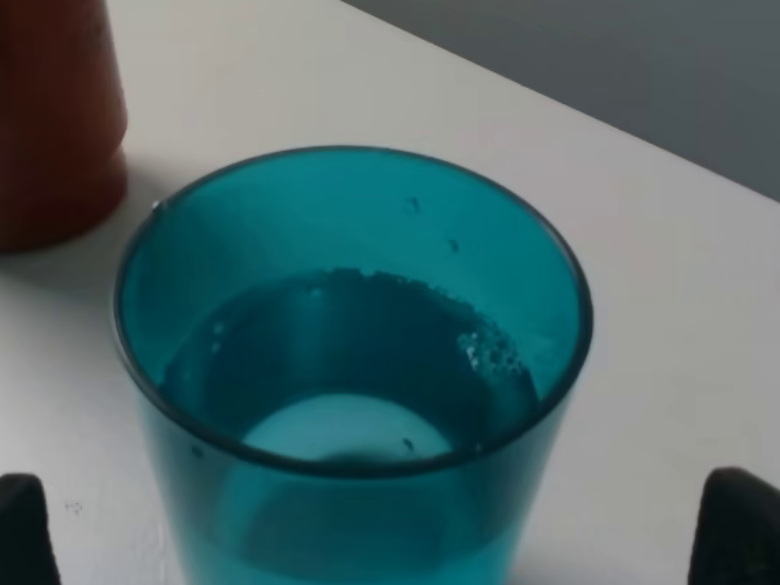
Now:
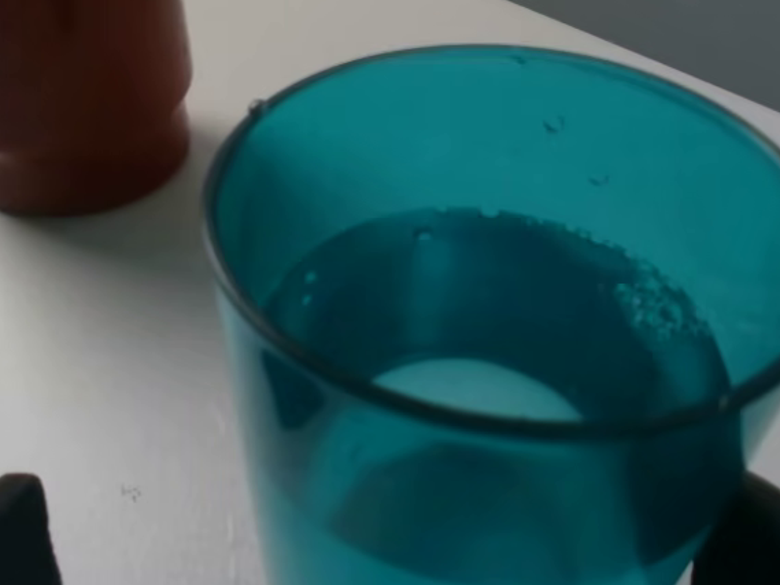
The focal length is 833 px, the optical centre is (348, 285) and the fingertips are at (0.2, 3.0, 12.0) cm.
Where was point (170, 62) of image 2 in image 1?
[107, 115]
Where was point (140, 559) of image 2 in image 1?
[83, 566]
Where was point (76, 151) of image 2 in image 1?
[20, 196]
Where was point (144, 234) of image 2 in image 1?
[86, 269]
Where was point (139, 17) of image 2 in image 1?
[76, 78]
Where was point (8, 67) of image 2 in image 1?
out of view
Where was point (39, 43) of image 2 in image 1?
out of view
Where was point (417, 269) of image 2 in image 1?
[309, 320]
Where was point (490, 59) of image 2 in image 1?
[359, 158]
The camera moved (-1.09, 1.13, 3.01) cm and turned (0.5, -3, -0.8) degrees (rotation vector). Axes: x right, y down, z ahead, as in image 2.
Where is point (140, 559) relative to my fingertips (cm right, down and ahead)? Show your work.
Match in image 1: (83, 566)
Lens distortion: small, but the shift is too small to rely on once the turn is undone
Depth by eye ≈ 17.2 cm
Right of the camera = (x − centre x) × depth / focal length = (140 − 348) × 17.2 / 833 = -4.3 cm
Down from the camera = (y − centre y) × depth / focal length = (559 − 285) × 17.2 / 833 = 5.7 cm
Offset = (right, down, depth) − fingertips = (-4.3, 5.7, 17.2) − (0.2, 3.0, 12.0) = (-4.5, 2.7, 5.2) cm
Would closing now pinch that exact spot? no
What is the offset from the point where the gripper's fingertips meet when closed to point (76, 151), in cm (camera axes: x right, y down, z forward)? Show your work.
Match in image 1: (20, 196)
Lens distortion: small
With the camera's turn undone = (20, 196) rotated by (-0.5, 3, 0.8) degrees = (71, 201)
Disparity in y = 201 − 151 = 50 px
Pixels from centre = 201 − 285 = -84 px
Depth = (focal length × move down − pixels from centre × move ahead) / disparity = (833 × 1.13 − (-84) × 3.01) / 50 = (941.29 − (-252.84)) / 50 = 1194.13 / 50 = 23.9 cm
Right of the camera = (x − centre x) × depth / focal length = (76 − 348) × 23.9 / 833 = -7.8 cm
Down from the camera = (y − centre y) × depth / focal length = (151 − 285) × 23.9 / 833 = -3.8 cm
Offset = (right, down, depth) − fingertips = (-7.8, -3.8, 23.9) − (0.2, 3.0, 12.0) = (-8.0, -6.8, 11.9) cm
Would closing now pinch that exact spot? no
